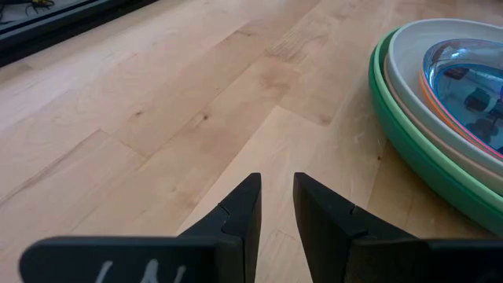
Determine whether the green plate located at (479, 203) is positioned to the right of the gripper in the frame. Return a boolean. True
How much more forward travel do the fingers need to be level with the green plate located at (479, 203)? About 29 millimeters.
